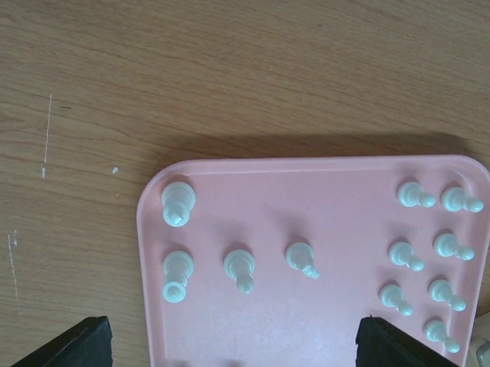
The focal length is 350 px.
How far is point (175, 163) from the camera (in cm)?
20.3
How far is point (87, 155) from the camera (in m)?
0.197
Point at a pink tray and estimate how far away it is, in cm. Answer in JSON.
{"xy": [287, 332], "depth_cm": 23.8}
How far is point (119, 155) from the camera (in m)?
0.199
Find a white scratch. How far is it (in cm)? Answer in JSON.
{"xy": [14, 282], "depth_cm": 21.3}
